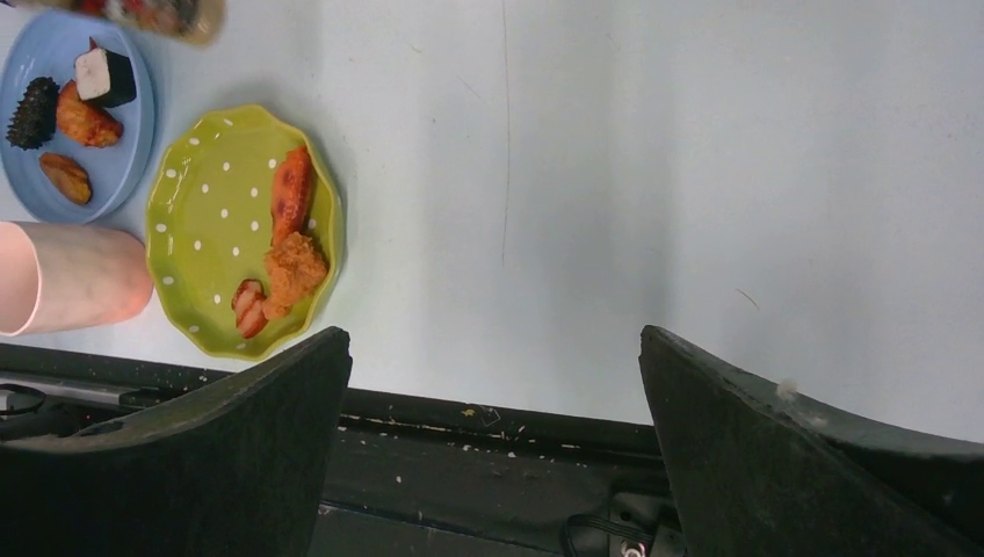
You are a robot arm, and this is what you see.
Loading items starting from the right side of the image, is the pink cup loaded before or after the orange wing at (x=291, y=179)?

After

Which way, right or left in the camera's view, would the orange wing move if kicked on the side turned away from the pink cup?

Left

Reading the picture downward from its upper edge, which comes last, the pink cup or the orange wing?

The pink cup

